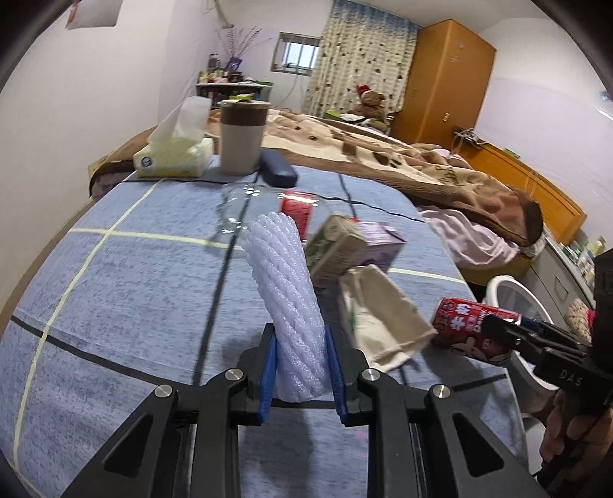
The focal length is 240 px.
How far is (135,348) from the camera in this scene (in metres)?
0.14

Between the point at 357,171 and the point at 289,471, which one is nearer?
the point at 289,471

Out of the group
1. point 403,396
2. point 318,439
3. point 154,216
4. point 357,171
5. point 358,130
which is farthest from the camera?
point 358,130

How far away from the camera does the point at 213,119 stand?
2.797 feet

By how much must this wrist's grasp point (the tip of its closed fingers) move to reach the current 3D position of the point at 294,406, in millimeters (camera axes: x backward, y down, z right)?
(-12, 60, -6)

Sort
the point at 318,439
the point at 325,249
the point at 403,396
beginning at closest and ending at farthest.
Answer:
the point at 403,396 → the point at 318,439 → the point at 325,249

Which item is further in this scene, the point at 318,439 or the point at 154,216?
the point at 154,216

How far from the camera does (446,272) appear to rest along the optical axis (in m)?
0.30

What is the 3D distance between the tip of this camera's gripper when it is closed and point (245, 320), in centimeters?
7.4

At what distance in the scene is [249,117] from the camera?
1.061 feet

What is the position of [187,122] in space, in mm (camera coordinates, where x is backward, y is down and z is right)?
(-310, -251, -199)

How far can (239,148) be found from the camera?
35.6cm

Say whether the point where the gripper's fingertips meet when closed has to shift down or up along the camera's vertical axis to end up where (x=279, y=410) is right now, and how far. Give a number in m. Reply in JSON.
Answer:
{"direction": "down", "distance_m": 0.061}

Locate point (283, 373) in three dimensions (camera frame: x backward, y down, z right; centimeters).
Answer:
(-10.3, 4.9, -1.0)

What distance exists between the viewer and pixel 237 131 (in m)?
0.34

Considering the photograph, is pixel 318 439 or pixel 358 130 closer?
pixel 318 439

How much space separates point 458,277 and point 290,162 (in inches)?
20.40

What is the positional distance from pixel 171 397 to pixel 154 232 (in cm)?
23.7

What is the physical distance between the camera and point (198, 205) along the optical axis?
0.29 meters

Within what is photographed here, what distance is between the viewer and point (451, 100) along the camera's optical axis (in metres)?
1.38

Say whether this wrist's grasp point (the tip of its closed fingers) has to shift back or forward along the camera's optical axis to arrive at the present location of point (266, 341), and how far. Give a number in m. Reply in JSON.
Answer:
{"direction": "back", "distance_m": 0.030}

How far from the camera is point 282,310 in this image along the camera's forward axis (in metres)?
0.11

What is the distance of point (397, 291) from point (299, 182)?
0.942 feet

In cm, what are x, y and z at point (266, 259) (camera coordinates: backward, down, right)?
(-12.7, -0.5, -2.0)

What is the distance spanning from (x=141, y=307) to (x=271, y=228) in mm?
138

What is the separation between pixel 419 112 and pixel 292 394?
2.42 metres

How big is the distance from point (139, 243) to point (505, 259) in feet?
3.38
